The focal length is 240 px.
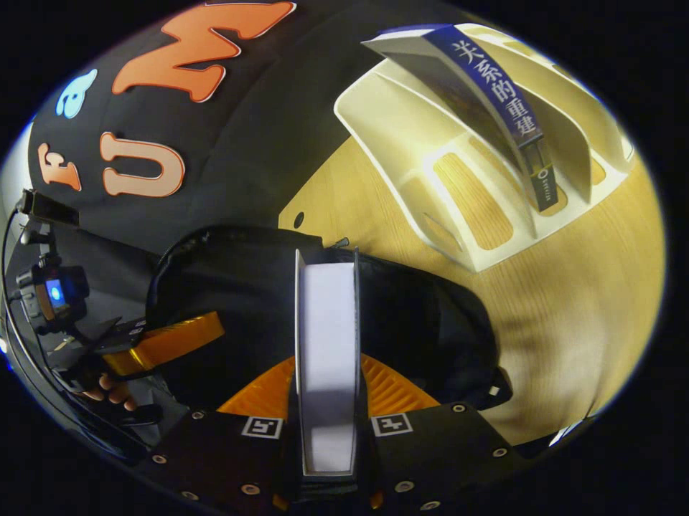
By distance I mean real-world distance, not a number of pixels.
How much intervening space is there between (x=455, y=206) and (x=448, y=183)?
0.145 feet

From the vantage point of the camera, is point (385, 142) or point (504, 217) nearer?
point (504, 217)

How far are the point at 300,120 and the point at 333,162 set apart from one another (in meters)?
0.17

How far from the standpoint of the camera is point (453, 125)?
26.8 cm

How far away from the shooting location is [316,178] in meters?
0.65

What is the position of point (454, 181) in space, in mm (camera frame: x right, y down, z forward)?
(163, -125, 290)

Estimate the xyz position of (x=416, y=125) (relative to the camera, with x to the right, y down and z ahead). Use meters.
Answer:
(0.113, -0.223, 0.275)

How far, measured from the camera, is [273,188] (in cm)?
68.2

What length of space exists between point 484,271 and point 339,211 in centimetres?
34.9

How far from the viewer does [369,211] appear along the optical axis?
424mm

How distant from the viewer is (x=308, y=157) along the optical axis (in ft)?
1.95

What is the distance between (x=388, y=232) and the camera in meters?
0.37

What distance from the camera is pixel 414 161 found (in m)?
0.33

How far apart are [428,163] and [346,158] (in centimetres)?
27.5

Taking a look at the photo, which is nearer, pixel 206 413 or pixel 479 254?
pixel 206 413

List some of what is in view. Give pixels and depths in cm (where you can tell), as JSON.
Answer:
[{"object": "cream bookshelf", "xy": [433, 165], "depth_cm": 32.3}, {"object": "white book", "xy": [326, 337], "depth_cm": 11.6}, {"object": "blue-spined book", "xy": [497, 94]}]

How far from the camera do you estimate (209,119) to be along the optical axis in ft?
1.21
